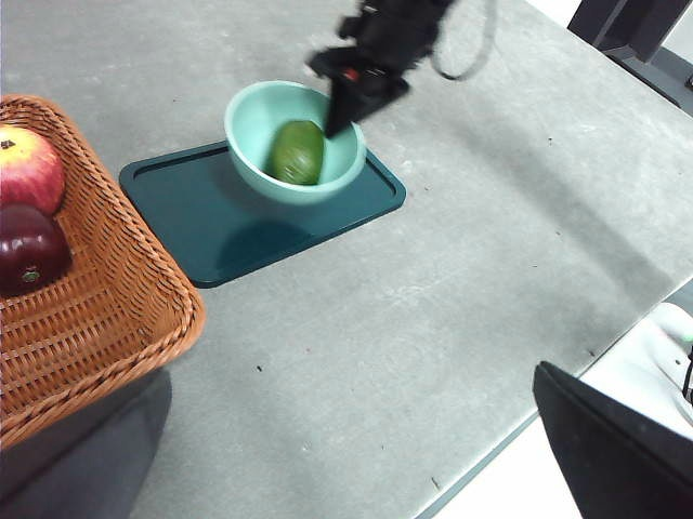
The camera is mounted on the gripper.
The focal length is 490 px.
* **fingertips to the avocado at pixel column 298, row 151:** Left by 0.05 m, then up by 0.01 m, then forward by 0.36 m.
